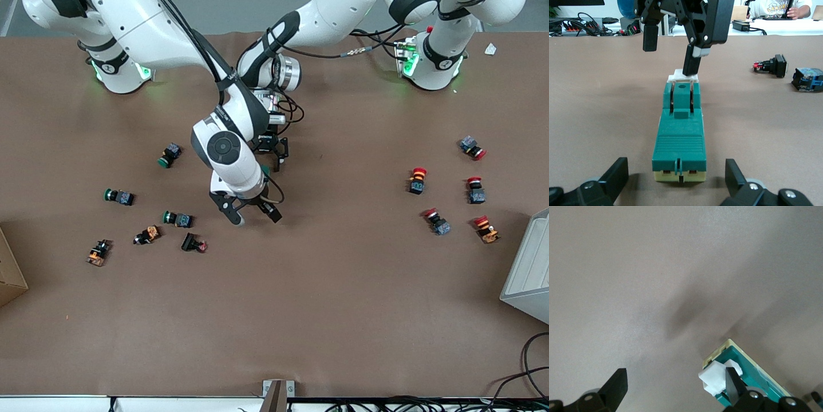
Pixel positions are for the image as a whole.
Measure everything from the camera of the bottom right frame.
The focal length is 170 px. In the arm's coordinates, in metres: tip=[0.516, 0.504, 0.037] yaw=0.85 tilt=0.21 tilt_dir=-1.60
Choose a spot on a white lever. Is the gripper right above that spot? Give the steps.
White lever: pixel (714, 378)
Where the gripper would land: (682, 351)
Error right in the image ~ 0.037 m
Error up in the image ~ -0.002 m
Image right, in the arm's axes = (cos(yaw), sin(yaw)) = (cos(0.85), sin(0.85)) = (0.660, 0.751)
Image up, in the arm's axes = (-sin(yaw), cos(yaw)) = (-0.751, 0.660)
Move = error right * image right + error up * image up = 0.037 * (0.660, 0.751) + (-0.002) * (-0.751, 0.660) = (0.026, 0.026) m
Goal = tip + move = (0.516, 0.504) + (0.026, 0.026) = (0.542, 0.530) m
Length of the move = sqrt(0.026**2 + 0.026**2) = 0.037 m
Lined up (within 0.02 m)? 0.037 >= 0.02, so no
